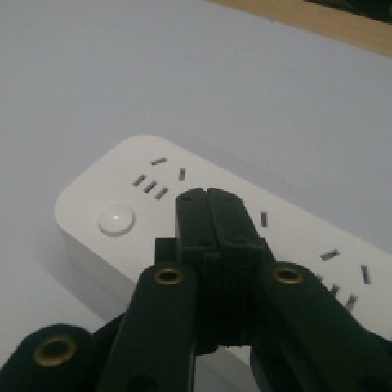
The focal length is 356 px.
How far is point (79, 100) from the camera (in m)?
0.250
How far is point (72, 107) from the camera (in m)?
0.246
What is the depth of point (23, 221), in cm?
18.8
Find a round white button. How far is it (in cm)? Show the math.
Position in the image: (116, 221)
Edge pixels: (98, 220), (132, 220)
Apparent size = 132 − 98 = 34 px
True size ≈ 1.4 cm
Depth = focal length × true size / apparent size = 356 × 1.4 / 34 = 14.7 cm
